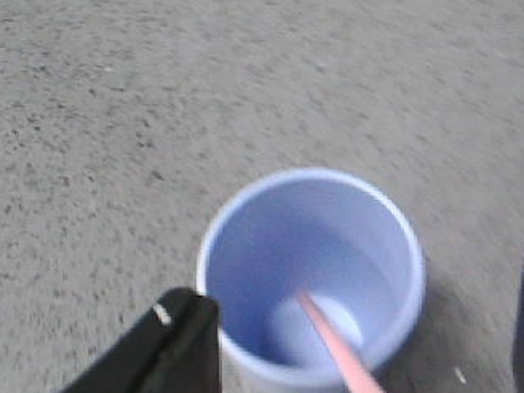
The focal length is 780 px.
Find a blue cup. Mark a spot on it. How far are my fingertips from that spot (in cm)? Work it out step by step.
Where the fingertips would meet: at (368, 339), depth ≈ 11.7 cm
Blue cup: at (318, 230), depth ≈ 32.0 cm
Ahead = object depth - fingertip depth = 32.0 - 11.7 = 20.3 cm
Right of the fingertips ≈ -1.5 cm
Down from the fingertips ≈ 1.2 cm
Straight-line distance = √(ahead² + right² + down²) = √(20.3² + (-1.5)² + 1.2²) = 20.4 cm
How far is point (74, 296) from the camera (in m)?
0.37
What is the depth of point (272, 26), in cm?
45.8
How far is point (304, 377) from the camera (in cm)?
25.3
